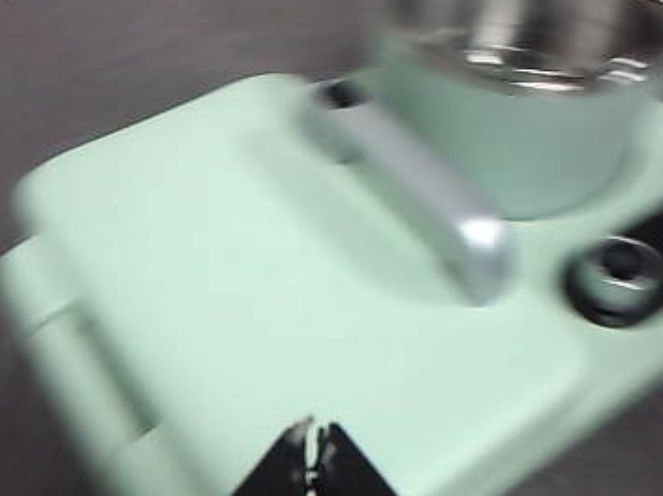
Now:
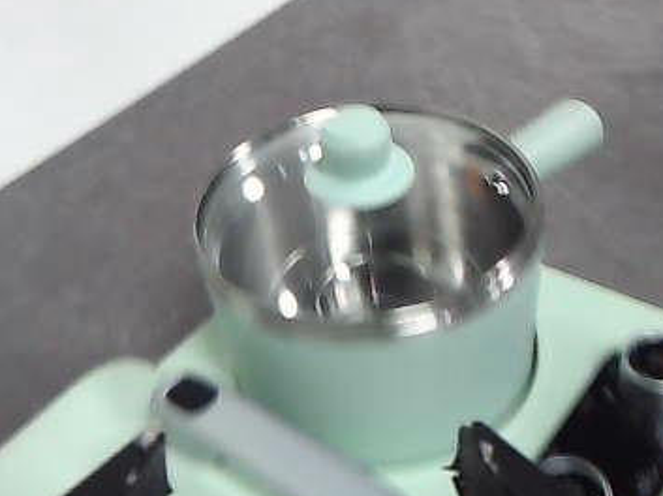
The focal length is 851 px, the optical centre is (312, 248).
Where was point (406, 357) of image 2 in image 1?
[525, 109]
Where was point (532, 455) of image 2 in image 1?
[600, 235]
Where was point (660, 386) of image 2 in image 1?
out of view
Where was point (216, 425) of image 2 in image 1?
[354, 118]
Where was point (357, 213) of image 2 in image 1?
out of view
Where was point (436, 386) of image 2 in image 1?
[540, 146]
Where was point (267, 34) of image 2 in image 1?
out of view
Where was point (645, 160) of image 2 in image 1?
out of view
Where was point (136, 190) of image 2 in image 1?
out of view
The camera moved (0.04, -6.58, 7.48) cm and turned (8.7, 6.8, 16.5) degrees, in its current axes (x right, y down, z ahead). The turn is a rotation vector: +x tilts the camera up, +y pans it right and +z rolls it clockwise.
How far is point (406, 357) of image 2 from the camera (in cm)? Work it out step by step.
Same point in image 1: (525, 109)
Lens distortion: small
With the camera's turn undone = (525, 109) rotated by (-8.7, -6.8, -16.5) degrees = (391, 201)
Shift in y = 201 - 357 = -156 px
Pixels from centre = 201 - 248 = -47 px
Depth = (focal length * move down - pixels from centre * move ahead) / shift = (851 * (-6.58) - (-47) * 7.48) / (-156) = (-5599.58 - (-351.56)) / (-156) = -5248.02 / (-156) = 33.6 cm
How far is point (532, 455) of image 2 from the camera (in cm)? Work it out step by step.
Same point in image 1: (600, 235)
Lens distortion: small
With the camera's turn undone = (600, 235) rotated by (-8.7, -6.8, -16.5) degrees = (496, 297)
Shift in y = 297 - 455 = -158 px
Pixels from centre = 297 - 248 = 49 px
Depth = (focal length * move down - pixels from centre * move ahead) / shift = (851 * (-6.58) - 49 * 7.48) / (-158) = (-5599.58 - 366.52) / (-158) = -5966.1 / (-158) = 37.8 cm
